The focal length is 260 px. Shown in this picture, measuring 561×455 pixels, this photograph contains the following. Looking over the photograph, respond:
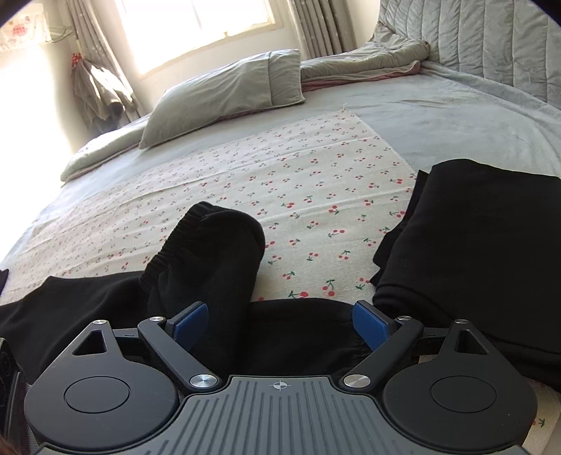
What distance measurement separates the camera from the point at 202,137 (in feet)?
2.491

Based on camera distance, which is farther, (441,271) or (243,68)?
(243,68)

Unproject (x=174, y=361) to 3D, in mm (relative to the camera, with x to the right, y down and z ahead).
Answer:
(-31, 34, 65)

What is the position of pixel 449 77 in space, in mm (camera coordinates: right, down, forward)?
(614, -604, 665)

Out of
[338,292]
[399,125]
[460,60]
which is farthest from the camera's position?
[460,60]

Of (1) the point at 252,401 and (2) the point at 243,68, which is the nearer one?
(1) the point at 252,401

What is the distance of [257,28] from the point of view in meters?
1.810

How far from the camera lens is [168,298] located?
0.595ft

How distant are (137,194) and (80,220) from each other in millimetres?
239

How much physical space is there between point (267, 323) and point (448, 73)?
3.417 feet

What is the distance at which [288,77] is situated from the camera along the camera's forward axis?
0.774m

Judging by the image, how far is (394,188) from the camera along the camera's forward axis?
1.056 feet

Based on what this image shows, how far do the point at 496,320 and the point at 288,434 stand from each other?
169mm

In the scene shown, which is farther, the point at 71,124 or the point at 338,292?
the point at 71,124

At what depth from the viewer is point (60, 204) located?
0.859 meters

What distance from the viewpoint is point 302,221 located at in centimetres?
31.6

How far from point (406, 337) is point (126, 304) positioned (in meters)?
0.262

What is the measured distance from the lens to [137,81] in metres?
1.953

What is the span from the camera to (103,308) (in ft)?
0.703

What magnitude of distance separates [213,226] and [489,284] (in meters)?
0.244

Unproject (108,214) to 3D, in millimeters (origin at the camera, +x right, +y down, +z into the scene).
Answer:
(-422, -68, 533)

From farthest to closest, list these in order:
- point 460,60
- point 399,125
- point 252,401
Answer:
point 460,60 > point 399,125 > point 252,401

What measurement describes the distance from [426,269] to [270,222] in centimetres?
20.6
